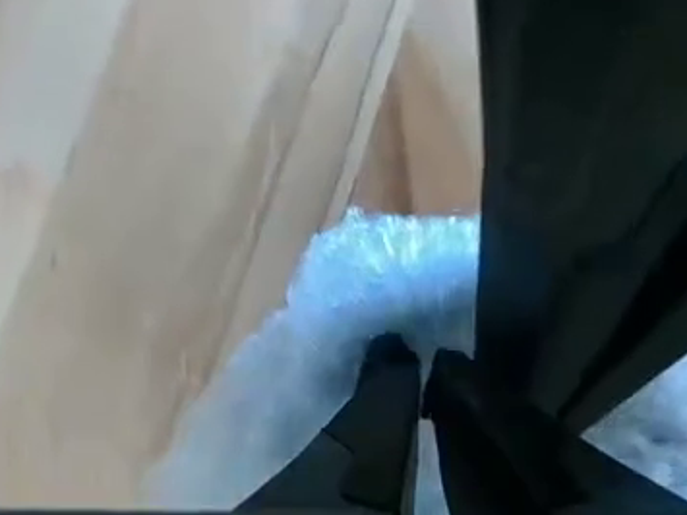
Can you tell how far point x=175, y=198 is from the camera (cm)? approx. 19.1 centimetres
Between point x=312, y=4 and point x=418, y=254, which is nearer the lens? point x=418, y=254
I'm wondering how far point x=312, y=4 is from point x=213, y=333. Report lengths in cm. approx. 10.6 centimetres
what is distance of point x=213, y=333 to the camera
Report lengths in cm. approx. 18.7 centimetres
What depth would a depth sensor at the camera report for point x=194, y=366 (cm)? approx. 18.6 centimetres
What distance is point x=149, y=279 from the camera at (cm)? approx. 18.8 centimetres
